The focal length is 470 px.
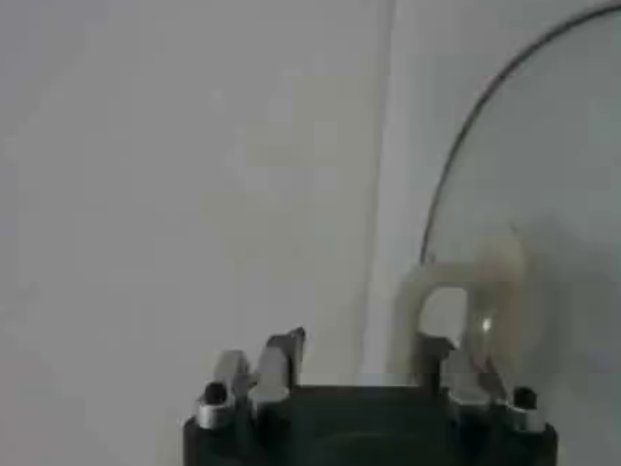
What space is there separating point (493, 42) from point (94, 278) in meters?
0.416

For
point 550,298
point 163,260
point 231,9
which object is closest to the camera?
point 550,298

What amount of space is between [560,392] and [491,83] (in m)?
0.162

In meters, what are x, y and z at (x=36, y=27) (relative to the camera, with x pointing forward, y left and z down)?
(0.430, 0.246, -0.184)

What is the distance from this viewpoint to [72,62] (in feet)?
1.441

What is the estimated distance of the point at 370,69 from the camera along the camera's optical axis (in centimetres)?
47.2

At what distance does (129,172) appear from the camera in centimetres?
46.4

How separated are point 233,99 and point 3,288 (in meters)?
0.289

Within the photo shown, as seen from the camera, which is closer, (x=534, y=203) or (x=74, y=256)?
(x=534, y=203)

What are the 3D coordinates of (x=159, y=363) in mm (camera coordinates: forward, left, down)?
(503, 158, 137)

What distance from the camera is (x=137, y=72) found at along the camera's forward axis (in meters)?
0.448

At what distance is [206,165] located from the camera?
0.472 metres

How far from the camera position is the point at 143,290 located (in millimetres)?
488

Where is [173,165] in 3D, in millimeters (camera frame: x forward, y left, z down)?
(468, 134, -67)

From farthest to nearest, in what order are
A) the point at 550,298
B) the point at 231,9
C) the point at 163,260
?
1. the point at 163,260
2. the point at 231,9
3. the point at 550,298

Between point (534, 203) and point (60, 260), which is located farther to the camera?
point (60, 260)

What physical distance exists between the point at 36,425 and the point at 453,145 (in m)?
0.494

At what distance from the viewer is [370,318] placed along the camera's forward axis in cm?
50.8

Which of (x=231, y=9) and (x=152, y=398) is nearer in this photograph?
(x=231, y=9)

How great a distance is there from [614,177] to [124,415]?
505 millimetres

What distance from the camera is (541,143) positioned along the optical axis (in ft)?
0.703

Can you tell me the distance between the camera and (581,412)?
188 mm

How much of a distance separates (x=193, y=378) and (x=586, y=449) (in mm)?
407
